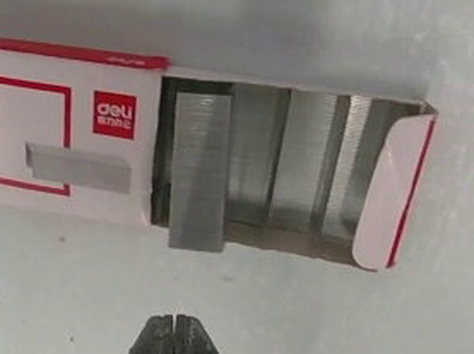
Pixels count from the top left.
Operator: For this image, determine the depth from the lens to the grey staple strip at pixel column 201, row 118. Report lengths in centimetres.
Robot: About 14.6 cm.
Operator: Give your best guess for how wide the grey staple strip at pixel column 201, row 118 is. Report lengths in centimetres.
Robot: Probably around 1.2 cm.
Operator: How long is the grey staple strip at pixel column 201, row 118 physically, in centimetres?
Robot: Around 3.7 cm, longest side.
